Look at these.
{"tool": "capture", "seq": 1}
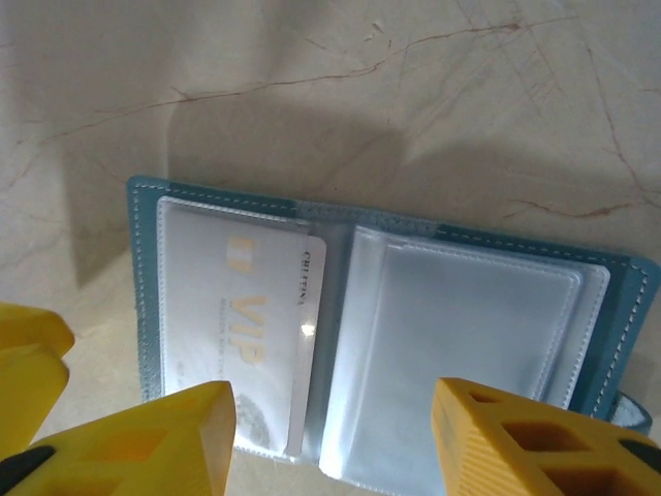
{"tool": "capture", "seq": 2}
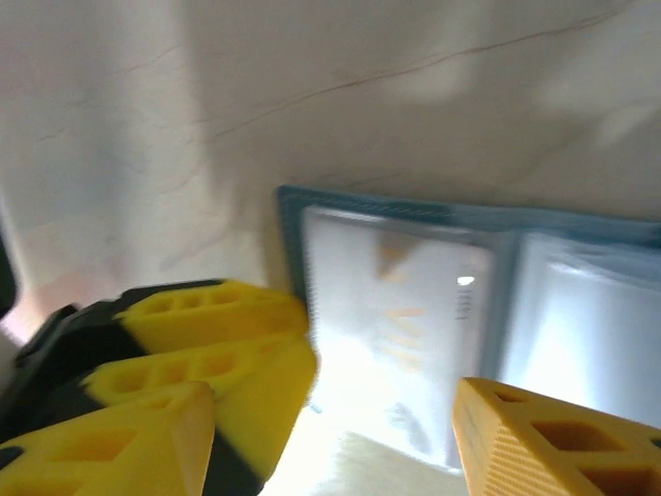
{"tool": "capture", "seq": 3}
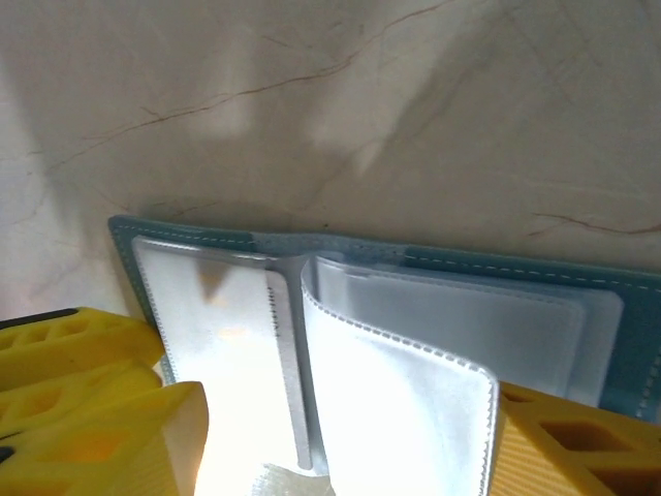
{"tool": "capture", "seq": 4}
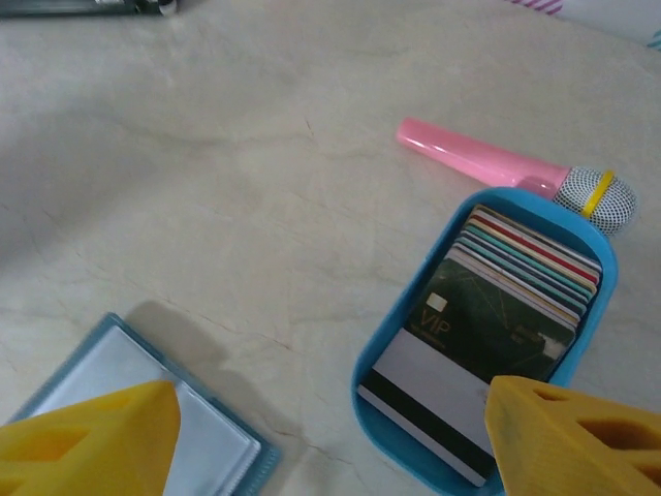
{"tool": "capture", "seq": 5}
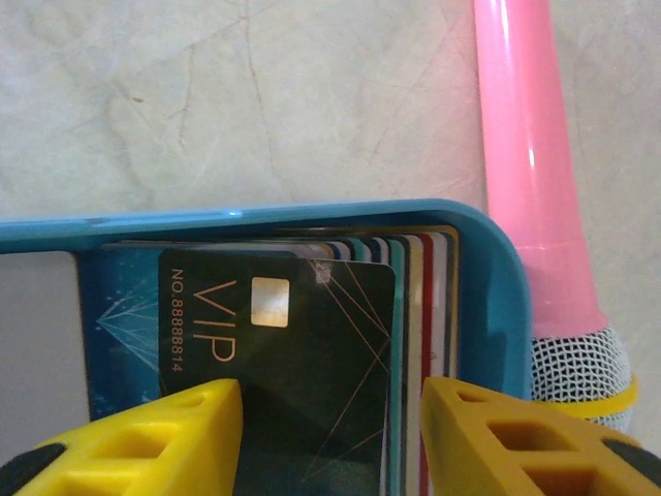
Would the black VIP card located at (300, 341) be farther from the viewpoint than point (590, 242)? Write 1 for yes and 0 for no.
0

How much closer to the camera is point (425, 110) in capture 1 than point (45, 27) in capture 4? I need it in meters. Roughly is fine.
0.36 meters

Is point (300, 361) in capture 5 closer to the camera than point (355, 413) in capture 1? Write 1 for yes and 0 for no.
1

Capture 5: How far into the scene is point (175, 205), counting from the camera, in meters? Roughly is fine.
0.11 meters

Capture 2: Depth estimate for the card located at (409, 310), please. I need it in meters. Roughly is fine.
0.12 meters

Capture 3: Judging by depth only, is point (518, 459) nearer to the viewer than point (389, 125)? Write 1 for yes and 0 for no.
1

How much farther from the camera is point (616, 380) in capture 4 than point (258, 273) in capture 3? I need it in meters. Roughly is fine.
0.14 meters

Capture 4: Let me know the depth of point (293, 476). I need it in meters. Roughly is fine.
0.24 meters

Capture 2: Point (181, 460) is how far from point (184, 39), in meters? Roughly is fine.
0.13 meters

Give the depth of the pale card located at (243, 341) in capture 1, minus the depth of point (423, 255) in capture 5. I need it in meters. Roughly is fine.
0.03 meters

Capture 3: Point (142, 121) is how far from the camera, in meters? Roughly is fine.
0.12 meters

